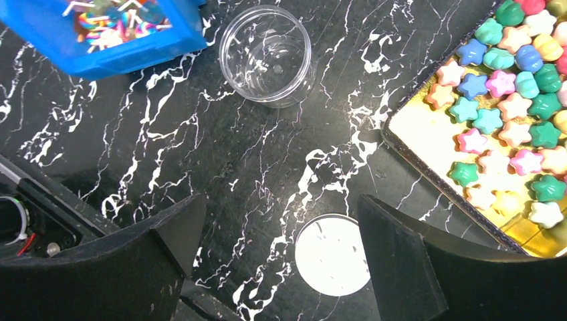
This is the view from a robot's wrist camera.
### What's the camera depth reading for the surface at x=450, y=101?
261 mm.

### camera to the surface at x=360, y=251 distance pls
293 mm.

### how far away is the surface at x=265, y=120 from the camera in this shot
319 mm.

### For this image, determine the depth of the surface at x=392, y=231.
101 mm.

